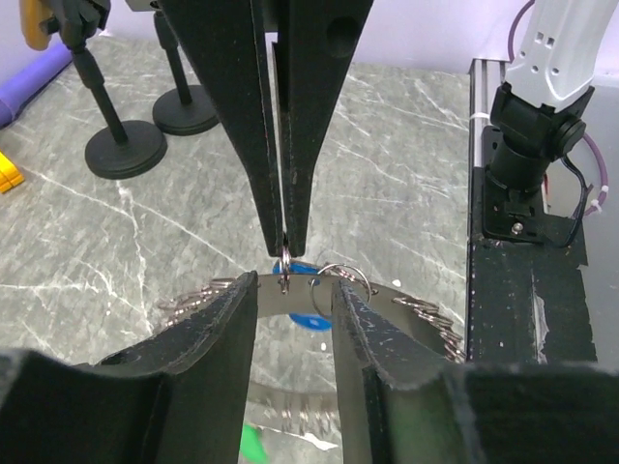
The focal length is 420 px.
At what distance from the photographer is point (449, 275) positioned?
1.485ft

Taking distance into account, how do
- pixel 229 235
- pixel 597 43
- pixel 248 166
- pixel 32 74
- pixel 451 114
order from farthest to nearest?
pixel 32 74, pixel 451 114, pixel 229 235, pixel 597 43, pixel 248 166

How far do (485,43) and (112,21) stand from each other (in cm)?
69.9

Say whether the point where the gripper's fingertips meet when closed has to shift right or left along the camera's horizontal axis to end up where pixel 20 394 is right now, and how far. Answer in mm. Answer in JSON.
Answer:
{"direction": "left", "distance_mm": 17}

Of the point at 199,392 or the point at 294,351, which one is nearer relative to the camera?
the point at 199,392

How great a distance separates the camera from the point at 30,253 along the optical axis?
484 mm

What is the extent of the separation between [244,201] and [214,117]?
166 mm

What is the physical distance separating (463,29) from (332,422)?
63.2 centimetres

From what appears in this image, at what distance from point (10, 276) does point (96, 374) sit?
1.742ft

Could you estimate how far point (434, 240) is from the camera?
48.3 cm

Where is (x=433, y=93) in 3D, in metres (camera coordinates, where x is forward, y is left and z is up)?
(0.660, -0.197, 0.220)

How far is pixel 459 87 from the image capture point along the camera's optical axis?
2.191 feet

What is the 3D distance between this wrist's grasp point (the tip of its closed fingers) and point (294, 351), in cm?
27.4

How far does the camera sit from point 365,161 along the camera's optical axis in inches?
22.25

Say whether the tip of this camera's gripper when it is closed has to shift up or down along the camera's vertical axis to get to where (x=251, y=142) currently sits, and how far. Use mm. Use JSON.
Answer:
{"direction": "up", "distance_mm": 42}

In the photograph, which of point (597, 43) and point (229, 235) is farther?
point (229, 235)

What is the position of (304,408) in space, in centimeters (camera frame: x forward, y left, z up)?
(36.8, 0.5, -15.6)

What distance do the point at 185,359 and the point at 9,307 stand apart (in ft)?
1.563

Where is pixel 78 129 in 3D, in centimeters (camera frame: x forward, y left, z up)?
(62.6, 34.7, 15.5)

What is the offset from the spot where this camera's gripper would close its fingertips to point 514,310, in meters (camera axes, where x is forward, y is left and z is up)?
(0.272, -0.214, -0.062)

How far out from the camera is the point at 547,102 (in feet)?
1.277

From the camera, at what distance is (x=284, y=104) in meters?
0.104

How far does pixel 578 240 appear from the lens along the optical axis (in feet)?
1.545

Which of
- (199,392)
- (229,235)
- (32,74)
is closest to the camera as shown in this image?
(199,392)

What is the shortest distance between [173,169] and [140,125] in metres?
0.100

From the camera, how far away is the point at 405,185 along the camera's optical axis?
1.764 ft
